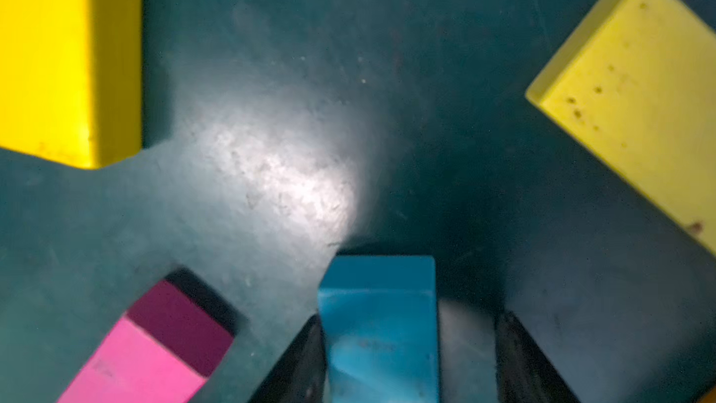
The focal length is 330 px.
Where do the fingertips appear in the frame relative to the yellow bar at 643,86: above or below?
Below.
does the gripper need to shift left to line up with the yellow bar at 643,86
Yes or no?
No.
